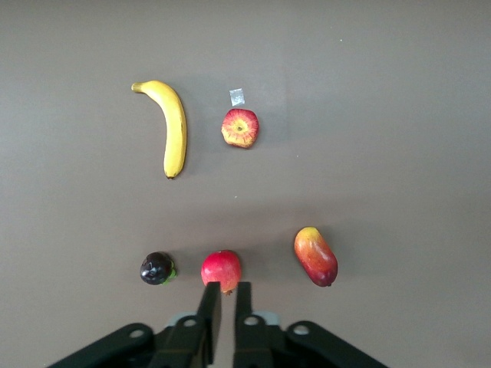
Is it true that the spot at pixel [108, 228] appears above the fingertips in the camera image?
yes
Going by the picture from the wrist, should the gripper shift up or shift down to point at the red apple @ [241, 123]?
up
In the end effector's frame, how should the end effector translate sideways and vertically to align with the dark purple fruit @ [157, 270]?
left by 16.1 centimetres, then down by 13.0 centimetres
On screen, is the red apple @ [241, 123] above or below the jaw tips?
above
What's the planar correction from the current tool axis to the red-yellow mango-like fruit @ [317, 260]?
right by 13.8 centimetres, then down by 10.5 centimetres
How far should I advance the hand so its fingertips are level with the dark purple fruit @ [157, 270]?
38.8 centimetres
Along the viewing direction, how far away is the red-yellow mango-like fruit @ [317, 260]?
54.5 centimetres
